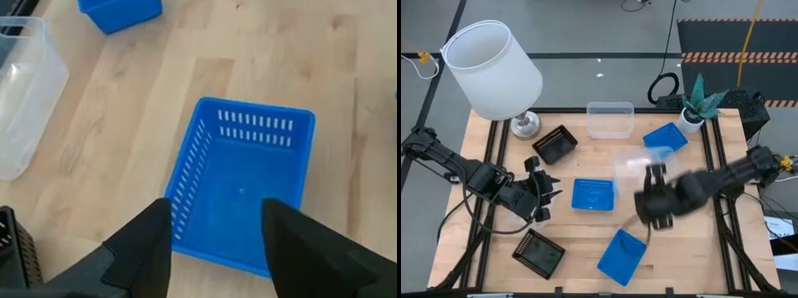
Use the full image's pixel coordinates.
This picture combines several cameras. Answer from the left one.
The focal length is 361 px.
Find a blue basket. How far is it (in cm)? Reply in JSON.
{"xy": [243, 177], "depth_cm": 36.7}
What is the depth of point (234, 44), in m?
0.456
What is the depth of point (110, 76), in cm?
47.6
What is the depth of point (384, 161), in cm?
34.6
